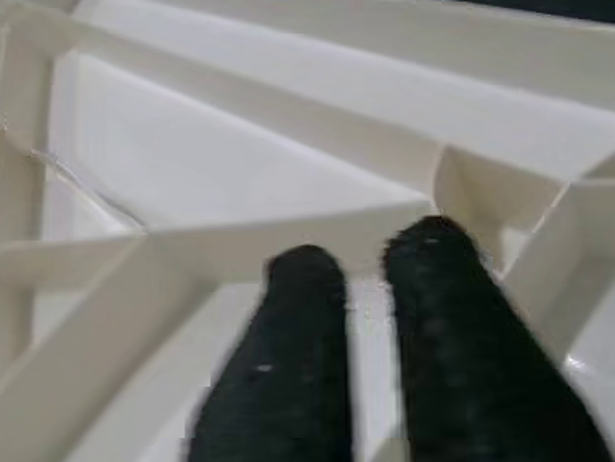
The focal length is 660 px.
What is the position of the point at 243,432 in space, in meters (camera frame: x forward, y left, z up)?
(0.060, 0.006, -0.018)

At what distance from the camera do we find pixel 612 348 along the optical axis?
0.144 metres

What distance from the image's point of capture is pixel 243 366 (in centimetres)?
6.7

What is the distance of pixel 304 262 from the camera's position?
9.2 centimetres

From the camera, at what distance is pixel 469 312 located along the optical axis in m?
0.071

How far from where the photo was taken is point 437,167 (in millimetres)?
178

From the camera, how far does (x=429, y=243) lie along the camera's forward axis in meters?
0.087

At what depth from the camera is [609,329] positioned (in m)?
0.147

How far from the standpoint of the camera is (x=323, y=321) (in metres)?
0.076

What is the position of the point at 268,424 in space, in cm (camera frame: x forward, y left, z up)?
(6.1, 0.4, -1.8)

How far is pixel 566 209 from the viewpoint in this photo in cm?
15.5
